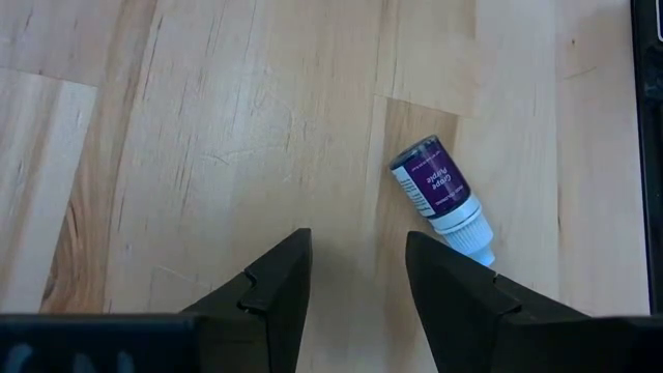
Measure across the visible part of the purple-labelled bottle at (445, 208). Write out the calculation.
Real size ~ 1.7 cm
Endpoints: (428, 220), (471, 192)
Size in pixels = sqrt((471 - 428)**2 + (220 - 192)**2) = 51 px
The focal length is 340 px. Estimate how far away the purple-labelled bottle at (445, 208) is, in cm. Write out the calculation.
Depth = focal length * real size / size in pixels = 340 * 1.7 / 51 = 11.3 cm
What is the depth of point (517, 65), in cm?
14.5
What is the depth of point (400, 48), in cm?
13.0
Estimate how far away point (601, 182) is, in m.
0.150
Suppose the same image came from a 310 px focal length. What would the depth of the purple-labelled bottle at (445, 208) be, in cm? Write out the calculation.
Depth = focal length * real size / size in pixels = 310 * 1.7 / 51 = 10.3 cm
